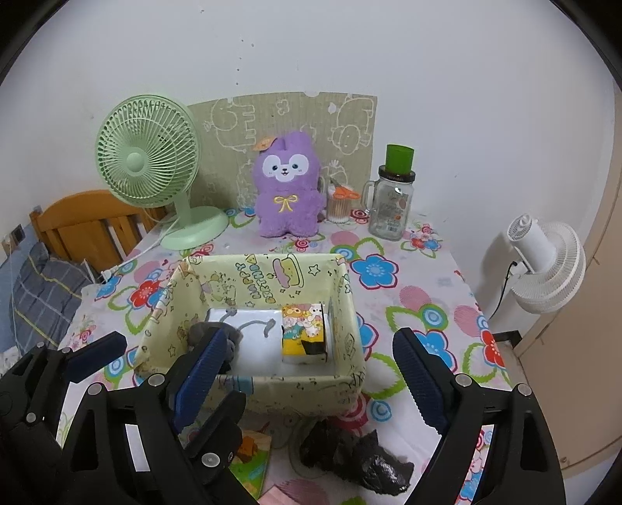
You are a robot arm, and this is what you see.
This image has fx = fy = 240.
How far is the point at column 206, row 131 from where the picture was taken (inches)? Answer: roughly 18.2 inches
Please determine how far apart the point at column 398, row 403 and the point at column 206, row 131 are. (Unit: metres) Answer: roughly 0.628 metres
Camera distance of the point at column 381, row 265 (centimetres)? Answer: roughly 40.5 centimetres
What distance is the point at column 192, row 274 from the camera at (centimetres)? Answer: roughly 26.8 centimetres
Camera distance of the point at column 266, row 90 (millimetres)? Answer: roughly 406 millimetres
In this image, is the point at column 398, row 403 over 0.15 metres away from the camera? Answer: yes
